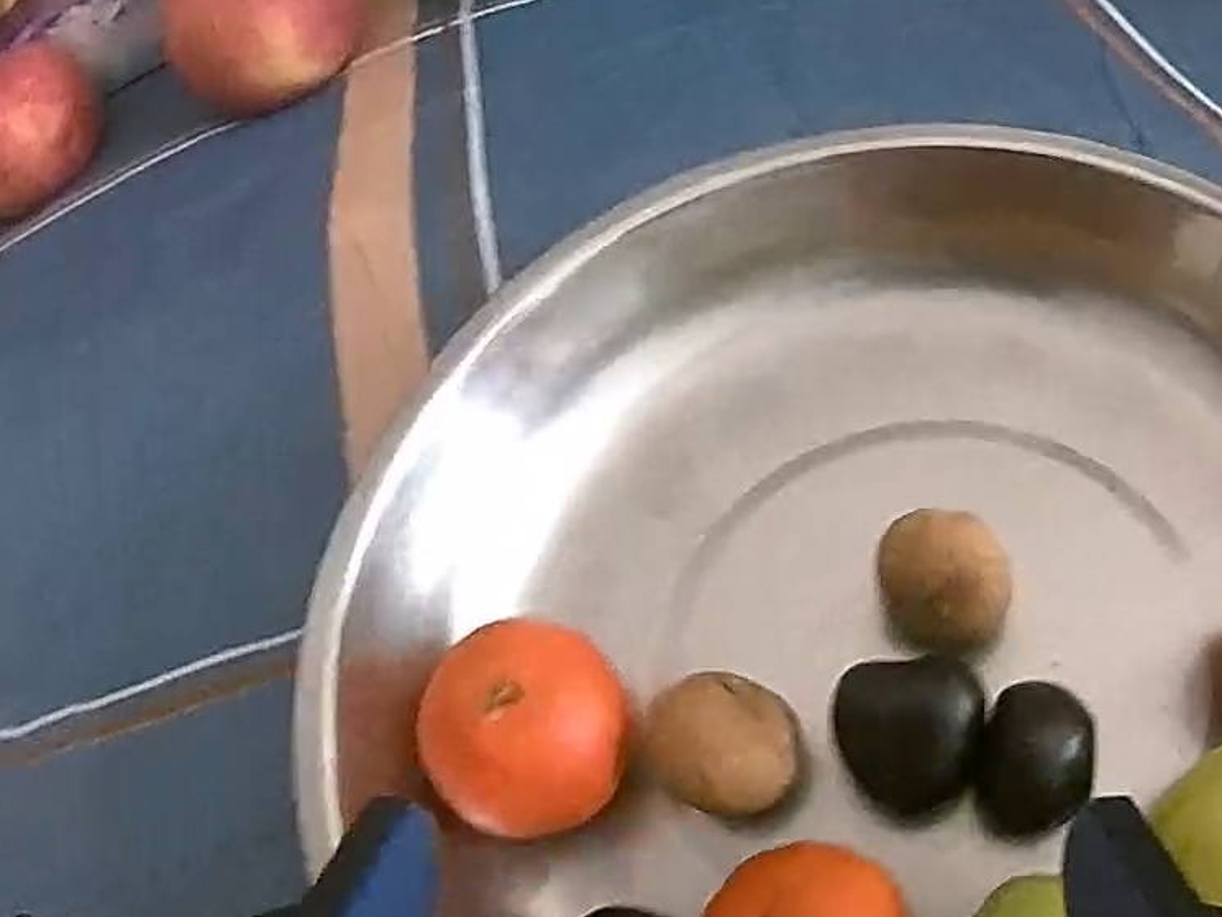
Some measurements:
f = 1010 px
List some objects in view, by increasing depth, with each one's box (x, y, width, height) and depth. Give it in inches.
- black plum: [974, 681, 122, 157]; 6.5 in
- black plum: [832, 655, 154, 164]; 6.8 in

